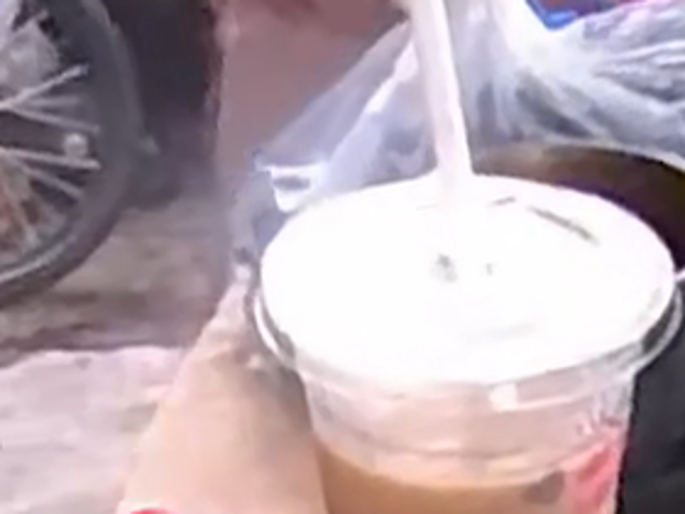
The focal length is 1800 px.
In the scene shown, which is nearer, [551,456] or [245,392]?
[551,456]

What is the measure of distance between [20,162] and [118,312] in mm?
207

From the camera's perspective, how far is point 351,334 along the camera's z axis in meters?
0.412

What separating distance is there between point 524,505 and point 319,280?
0.237 feet

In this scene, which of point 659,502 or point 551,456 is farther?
point 659,502

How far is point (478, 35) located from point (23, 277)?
1.550 meters

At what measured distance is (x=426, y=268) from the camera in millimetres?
434

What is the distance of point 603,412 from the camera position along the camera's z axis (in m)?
0.416

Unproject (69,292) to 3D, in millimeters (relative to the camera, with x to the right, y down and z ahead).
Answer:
(-317, 41, 2075)

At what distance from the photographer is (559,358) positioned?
39.8cm

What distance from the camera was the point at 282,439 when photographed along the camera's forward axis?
58.1 cm

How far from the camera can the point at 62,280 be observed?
207.5cm

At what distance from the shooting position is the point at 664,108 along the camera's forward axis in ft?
1.907

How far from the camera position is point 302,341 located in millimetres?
408

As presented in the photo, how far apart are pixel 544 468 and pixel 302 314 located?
66mm

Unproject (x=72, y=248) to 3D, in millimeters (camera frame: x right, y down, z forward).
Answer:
(-317, -10, 2094)

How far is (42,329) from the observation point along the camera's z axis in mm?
2044

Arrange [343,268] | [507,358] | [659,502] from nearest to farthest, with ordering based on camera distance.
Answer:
[507,358] < [343,268] < [659,502]

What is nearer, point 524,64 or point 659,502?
point 659,502

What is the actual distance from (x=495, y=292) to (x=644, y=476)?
95mm

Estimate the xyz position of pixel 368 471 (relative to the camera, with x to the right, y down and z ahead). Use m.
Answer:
(0.006, 0.050, 0.422)

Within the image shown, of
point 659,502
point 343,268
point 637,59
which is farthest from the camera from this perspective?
point 637,59

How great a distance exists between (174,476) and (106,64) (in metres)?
1.501
